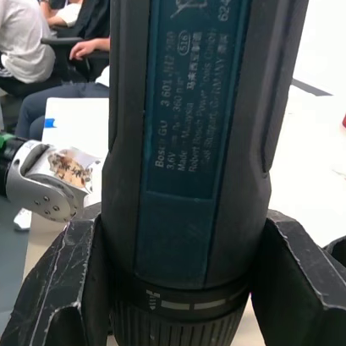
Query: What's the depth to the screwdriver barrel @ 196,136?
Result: 6.0 cm
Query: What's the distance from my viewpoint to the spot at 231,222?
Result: 6.6 cm
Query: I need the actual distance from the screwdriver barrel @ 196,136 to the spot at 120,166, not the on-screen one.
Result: 1.6 cm
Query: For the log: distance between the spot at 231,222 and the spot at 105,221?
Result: 2.8 cm
